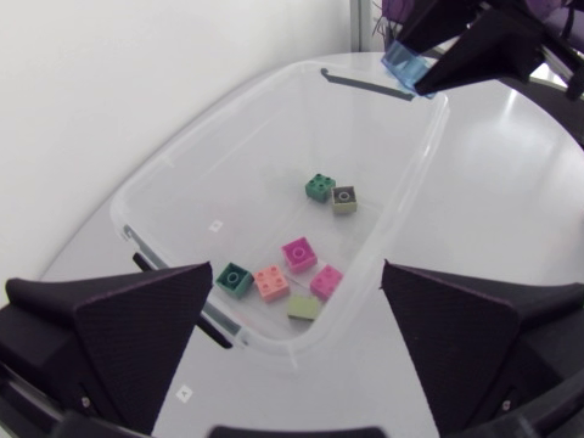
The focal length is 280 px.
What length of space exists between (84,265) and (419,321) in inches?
19.10

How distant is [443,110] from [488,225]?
20.3cm

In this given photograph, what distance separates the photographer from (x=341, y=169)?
421 millimetres

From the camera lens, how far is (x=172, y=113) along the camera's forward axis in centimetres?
53.5

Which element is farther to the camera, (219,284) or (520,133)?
(520,133)

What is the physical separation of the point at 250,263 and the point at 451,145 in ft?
1.33

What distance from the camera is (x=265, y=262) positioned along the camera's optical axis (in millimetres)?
340

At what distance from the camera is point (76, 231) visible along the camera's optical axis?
0.42m

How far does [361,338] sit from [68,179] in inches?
20.54

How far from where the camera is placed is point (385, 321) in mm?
275

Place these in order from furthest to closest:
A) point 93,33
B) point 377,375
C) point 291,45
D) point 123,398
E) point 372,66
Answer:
point 291,45 > point 372,66 > point 93,33 > point 377,375 > point 123,398

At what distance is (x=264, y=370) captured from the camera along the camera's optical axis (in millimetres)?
259

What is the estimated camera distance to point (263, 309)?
301 mm

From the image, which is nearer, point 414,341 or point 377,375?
point 414,341

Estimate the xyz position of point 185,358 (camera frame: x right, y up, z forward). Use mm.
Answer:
(-121, -162, 271)

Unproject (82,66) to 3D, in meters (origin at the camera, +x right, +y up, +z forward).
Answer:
(-0.357, 0.247, 0.309)

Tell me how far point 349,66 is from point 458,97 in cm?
32.1

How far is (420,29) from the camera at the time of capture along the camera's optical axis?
0.13 m

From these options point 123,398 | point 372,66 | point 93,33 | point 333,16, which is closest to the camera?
point 123,398

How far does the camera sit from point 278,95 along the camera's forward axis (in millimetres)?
290

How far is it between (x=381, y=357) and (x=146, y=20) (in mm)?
649

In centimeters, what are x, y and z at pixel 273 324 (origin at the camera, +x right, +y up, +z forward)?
(-2.1, -11.7, 29.0)

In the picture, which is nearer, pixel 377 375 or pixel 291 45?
pixel 377 375
